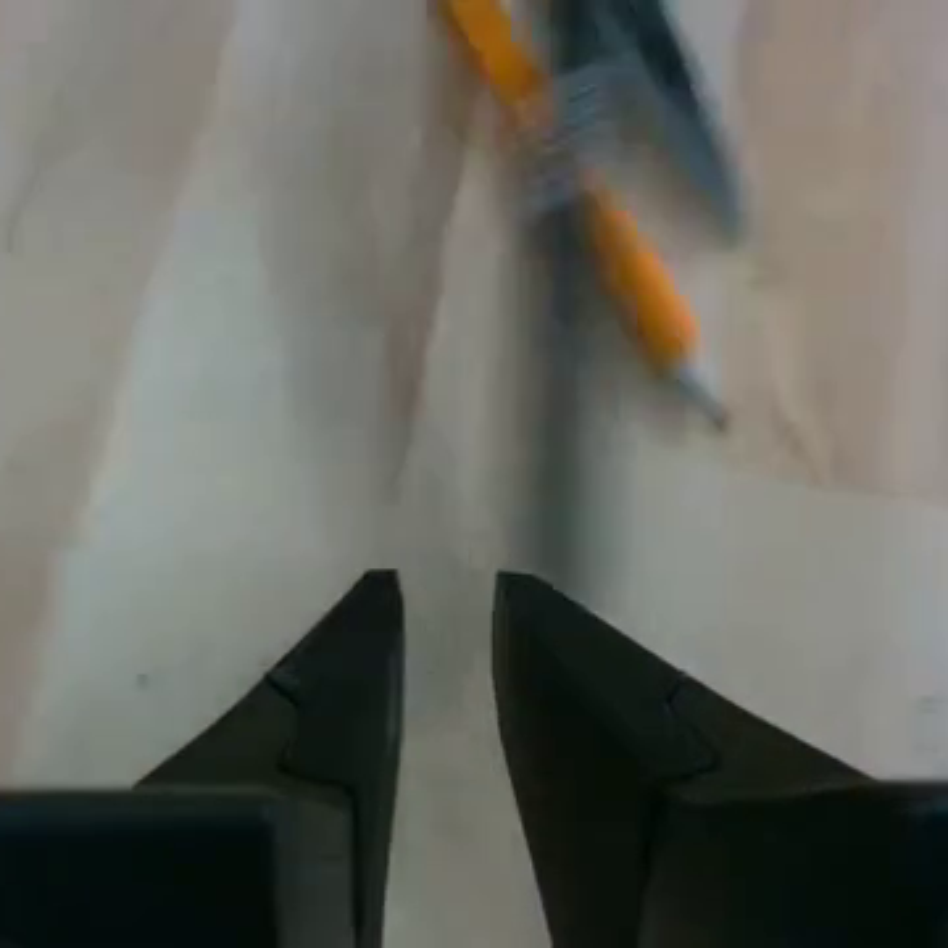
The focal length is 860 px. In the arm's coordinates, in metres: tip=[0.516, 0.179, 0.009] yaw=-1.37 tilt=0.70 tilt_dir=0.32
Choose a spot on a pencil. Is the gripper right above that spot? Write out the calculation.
Pencil: at (596, 225)
Going straight down, the gripper lands at: (464, 634)
Offset right in the picture: about 0.023 m
Offset up in the picture: about 0.064 m
Picture right, in the arm's axes = (cos(yaw), sin(yaw)) = (cos(-1.37), sin(-1.37)) = (0.199, -0.980)
Picture up, in the arm's axes = (-sin(yaw), cos(yaw)) = (0.980, 0.199)
Move = offset right * picture right + offset up * picture up = 0.023 * (0.199, -0.980) + 0.064 * (0.980, 0.199) = (0.067, -0.010) m
New position = tip + move = (0.516, 0.179) + (0.067, -0.010) = (0.583, 0.169) m
Distance to move = sqrt(0.067^2 + (-0.010)^2) = 0.068 m
Lined up (within 0.02 m)? 0.068 >= 0.02, so no
